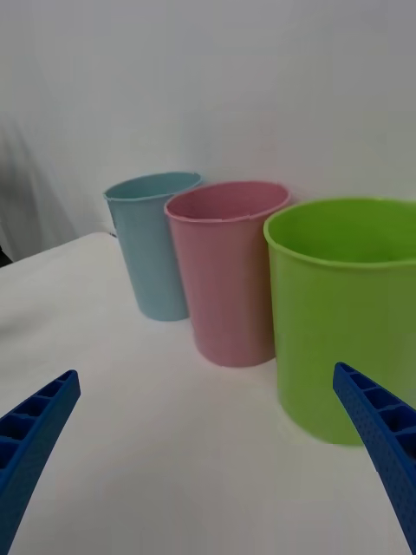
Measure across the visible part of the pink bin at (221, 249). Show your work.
Actual size ≈ 26.4 cm
Edges: (227, 182), (227, 365)
Size in pixels = 365 - 182 = 183 px
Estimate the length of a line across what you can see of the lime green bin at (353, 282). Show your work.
Actual size ≈ 26.2 cm
Edges: (340, 199), (340, 442)
Size in pixels = 442 - 199 = 243 px
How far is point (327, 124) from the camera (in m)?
0.39
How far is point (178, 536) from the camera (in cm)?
30.3
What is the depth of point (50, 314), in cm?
66.6
